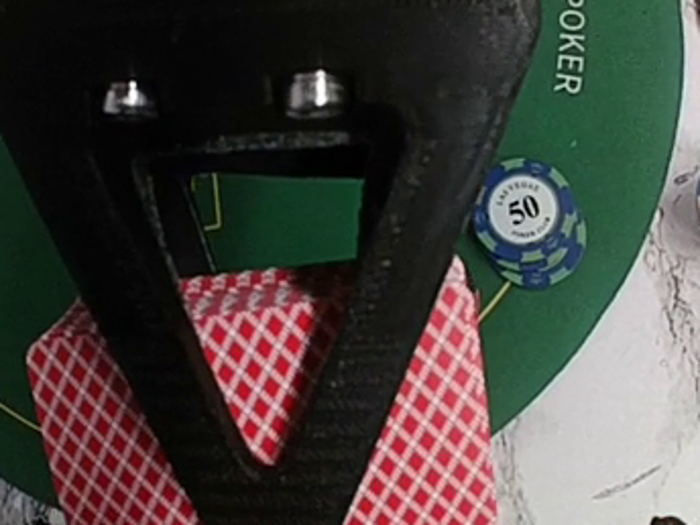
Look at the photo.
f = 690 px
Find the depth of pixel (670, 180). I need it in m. I'd say 0.252m.
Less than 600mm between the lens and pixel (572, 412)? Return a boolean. True
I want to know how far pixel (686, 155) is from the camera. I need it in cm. I'd estimate 25.1cm.
